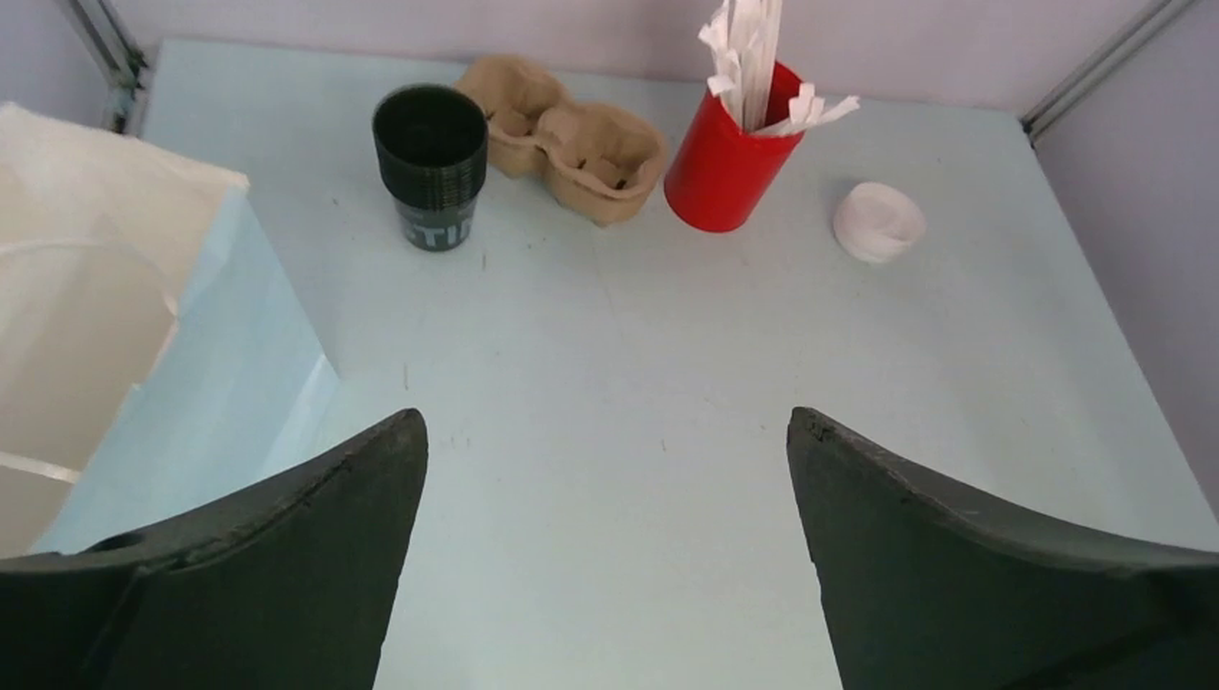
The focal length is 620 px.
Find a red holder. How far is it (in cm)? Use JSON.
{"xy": [729, 161], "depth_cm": 59.3}
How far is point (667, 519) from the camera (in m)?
0.55
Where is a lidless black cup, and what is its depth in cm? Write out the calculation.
Pixel: (429, 122)
Endpoints: (422, 86), (451, 248)
Size in the image = √((451 − 422)² + (248 − 86)²) = 165 px
Physical size ≈ 14.5 cm
Depth = focal length × physical size / size in the image = 620 × 14.5 / 165 = 54.5 cm
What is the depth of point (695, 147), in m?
0.62
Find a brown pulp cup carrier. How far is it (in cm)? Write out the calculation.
Pixel: (572, 143)
Endpoints: (456, 83), (651, 188)
Size in the image = √((651 − 456)² + (188 − 83)²) = 221 px
Physical size ≈ 21.6 cm
Depth = focal length × physical size / size in the image = 620 × 21.6 / 221 = 60.6 cm
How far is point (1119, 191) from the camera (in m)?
0.84
